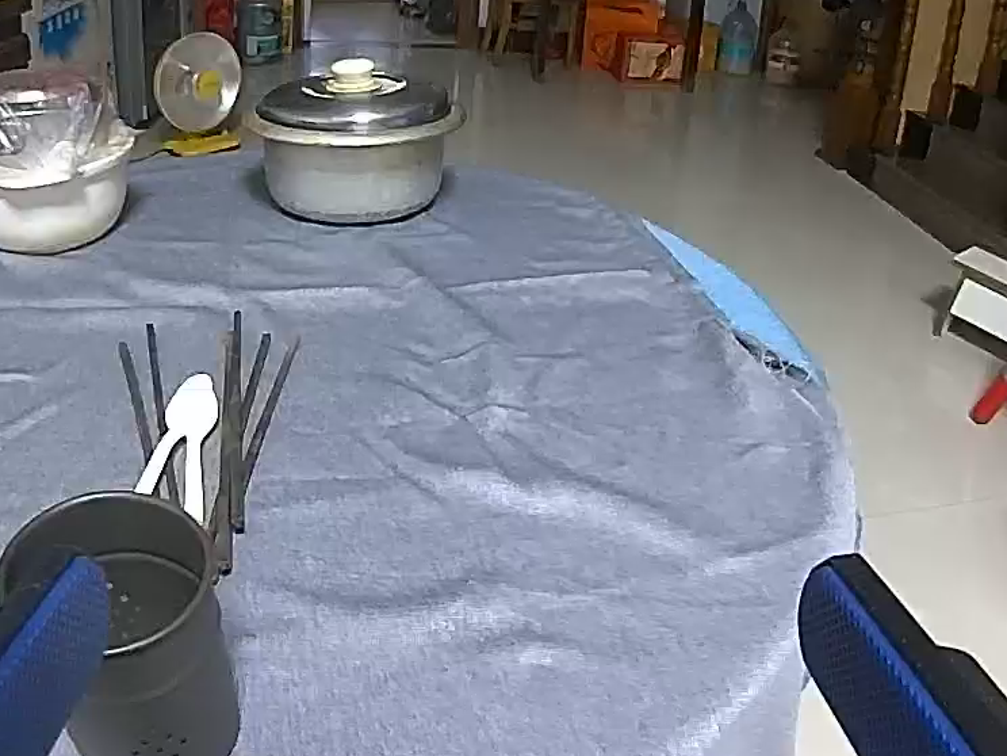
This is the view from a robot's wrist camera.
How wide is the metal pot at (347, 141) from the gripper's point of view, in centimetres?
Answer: It measures about 19.1 cm.
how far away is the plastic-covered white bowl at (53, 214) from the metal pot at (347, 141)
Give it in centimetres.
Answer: 27.6 cm or so.
